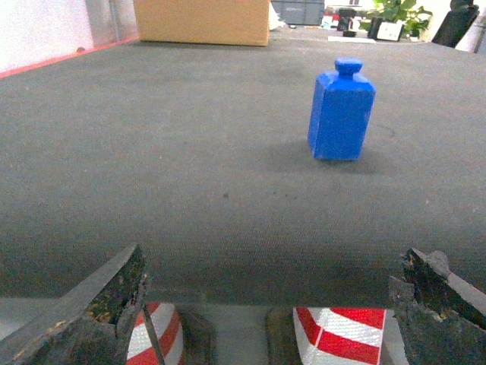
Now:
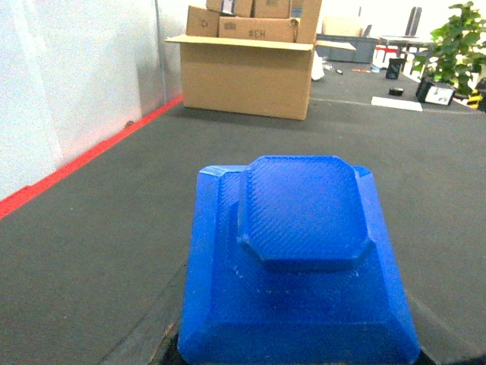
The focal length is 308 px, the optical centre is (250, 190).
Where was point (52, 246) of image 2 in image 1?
[10, 106]
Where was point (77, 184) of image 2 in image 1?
[30, 77]
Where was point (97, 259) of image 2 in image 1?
[68, 110]
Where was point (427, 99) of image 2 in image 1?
[378, 36]
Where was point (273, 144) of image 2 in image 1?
[240, 56]
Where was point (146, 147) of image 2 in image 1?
[104, 59]
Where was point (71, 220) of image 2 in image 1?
[30, 94]
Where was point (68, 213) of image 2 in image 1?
[25, 90]
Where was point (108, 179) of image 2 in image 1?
[67, 74]
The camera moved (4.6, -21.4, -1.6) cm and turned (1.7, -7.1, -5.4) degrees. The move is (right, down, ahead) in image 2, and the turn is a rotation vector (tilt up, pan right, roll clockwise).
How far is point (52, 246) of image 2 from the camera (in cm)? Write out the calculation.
Same point in image 1: (10, 106)
Lens distortion: small
With the camera's turn undone = (10, 106) rotated by (-1.7, 7.1, 5.4) degrees = (75, 103)
Disparity in y = 103 - 246 = -143 px
Pixels from centre = 103 - 190 = -87 px
Depth = (focal length · move down - pixels from centre · move ahead) / disparity = (308 · (-21.4) - (-87) · (-1.6)) / (-143) = (-6591.2 - 139.2) / (-143) = -6730.4 / (-143) = 47.1 cm
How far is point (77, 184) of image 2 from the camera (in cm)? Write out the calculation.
Same point in image 1: (30, 77)
Lens distortion: small
With the camera's turn undone = (30, 77) rotated by (-1.7, 7.1, 5.4) degrees = (95, 78)
Disparity in y = 78 - 184 = -106 px
Pixels from centre = 78 - 190 = -112 px
Depth = (focal length · move down - pixels from centre · move ahead) / disparity = (308 · (-21.4) - (-112) · (-1.6)) / (-106) = (-6591.2 - 179.2) / (-106) = -6770.4 / (-106) = 63.9 cm
